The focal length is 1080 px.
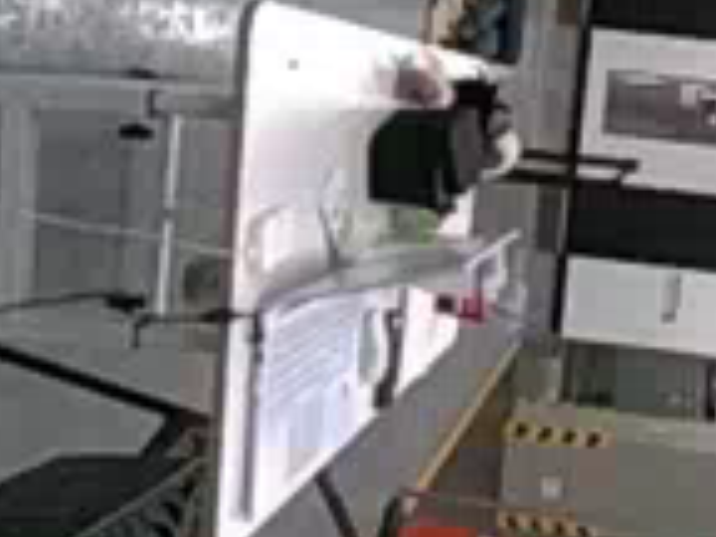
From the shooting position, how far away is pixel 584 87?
8.690 m

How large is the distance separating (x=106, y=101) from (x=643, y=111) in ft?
25.683

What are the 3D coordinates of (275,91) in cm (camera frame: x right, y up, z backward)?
(-8.5, 19.4, -120.7)

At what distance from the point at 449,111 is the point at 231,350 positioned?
595 mm

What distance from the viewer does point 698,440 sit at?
305.91 inches

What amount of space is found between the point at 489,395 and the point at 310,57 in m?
6.994

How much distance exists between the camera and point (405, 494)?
17.207 feet

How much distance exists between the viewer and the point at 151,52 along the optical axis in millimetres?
2488

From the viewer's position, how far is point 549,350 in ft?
29.375

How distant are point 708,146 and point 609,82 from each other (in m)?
0.988

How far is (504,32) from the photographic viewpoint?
17.863 ft

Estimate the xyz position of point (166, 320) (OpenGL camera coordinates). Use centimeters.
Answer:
(-19.6, -5.3, -124.0)

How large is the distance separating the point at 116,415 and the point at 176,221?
0.449 meters

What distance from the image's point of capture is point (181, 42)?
260.7 cm

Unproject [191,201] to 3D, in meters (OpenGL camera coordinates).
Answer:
(-0.356, 0.156, -2.539)

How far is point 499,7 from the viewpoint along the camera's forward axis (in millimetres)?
5300

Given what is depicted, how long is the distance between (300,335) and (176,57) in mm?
1409

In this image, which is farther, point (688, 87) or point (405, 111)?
point (688, 87)

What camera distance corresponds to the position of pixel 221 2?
2.779 m
